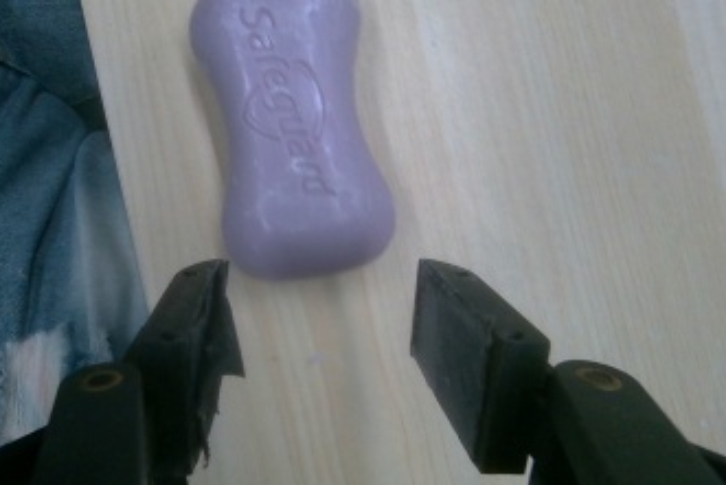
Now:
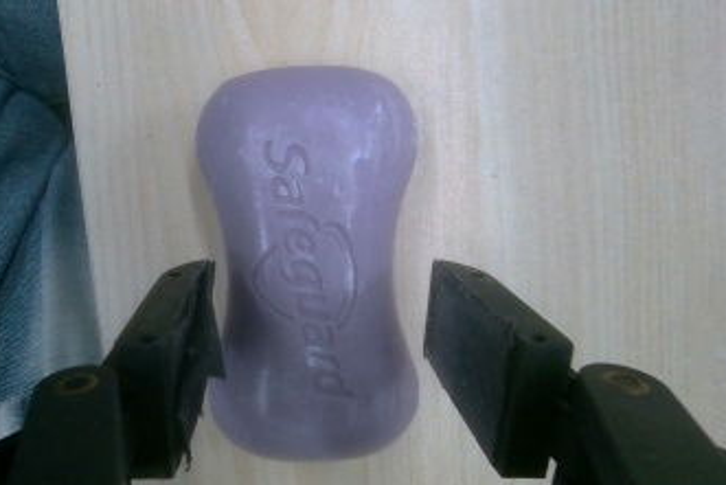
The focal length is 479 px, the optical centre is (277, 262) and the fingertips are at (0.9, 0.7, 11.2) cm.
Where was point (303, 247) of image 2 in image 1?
[278, 82]
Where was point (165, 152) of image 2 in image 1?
[168, 68]
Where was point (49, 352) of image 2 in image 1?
[89, 279]
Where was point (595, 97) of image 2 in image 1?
out of view
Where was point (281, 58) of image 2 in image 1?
out of view
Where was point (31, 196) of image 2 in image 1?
[62, 170]
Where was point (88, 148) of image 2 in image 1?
[108, 76]
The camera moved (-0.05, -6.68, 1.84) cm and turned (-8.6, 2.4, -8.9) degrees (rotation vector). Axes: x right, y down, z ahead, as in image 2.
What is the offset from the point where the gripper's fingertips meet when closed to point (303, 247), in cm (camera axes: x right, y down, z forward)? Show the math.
Match in image 1: (278, 82)
Lens distortion: small
Without the rotation = (278, 82) rotated by (8.6, -2.4, 8.9) degrees = (293, -4)
Disparity in y = -4 - 247 = -251 px
Pixels from centre = -4 - 262 = -266 px
Depth = (focal length * move down - pixels from centre * move ahead) / disparity = (479 * (-6.68) - (-266) * 1.84) / (-251) = (-3199.72 - (-489.44)) / (-251) = -2710.28 / (-251) = 10.8 cm
Right of the camera = (x - centre x) * depth / focal length = (303 - 277) * 10.8 / 479 = 0.6 cm
Down from the camera = (y - centre y) * depth / focal length = (247 - 262) * 10.8 / 479 = -0.3 cm
From the fingertips = (right, down, depth) - fingertips = (0.6, -0.3, 10.8) - (0.9, 0.7, 11.2) = (-0.3, -1.0, -0.4) cm
Would closing now pinch that exact spot? maybe
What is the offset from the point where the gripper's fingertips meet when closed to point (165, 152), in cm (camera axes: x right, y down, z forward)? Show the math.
Match in image 1: (168, 68)
Lens distortion: small
Without the rotation = (168, 68) rotated by (8.6, -2.4, 8.9) degrees = (177, -42)
Disparity in y = -42 - 152 = -194 px
Pixels from centre = -42 - 262 = -304 px
Depth = (focal length * move down - pixels from centre * move ahead) / disparity = (479 * (-6.68) - (-304) * 1.84) / (-194) = (-3199.72 - (-559.36)) / (-194) = -2640.36 / (-194) = 13.6 cm
Right of the camera = (x - centre x) * depth / focal length = (165 - 277) * 13.6 / 479 = -3.2 cm
Down from the camera = (y - centre y) * depth / focal length = (152 - 262) * 13.6 / 479 = -3.1 cm
From the fingertips = (right, down, depth) - fingertips = (-3.2, -3.1, 13.6) - (0.9, 0.7, 11.2) = (-4.1, -3.8, 2.4) cm
Would closing now pinch that exact spot? no
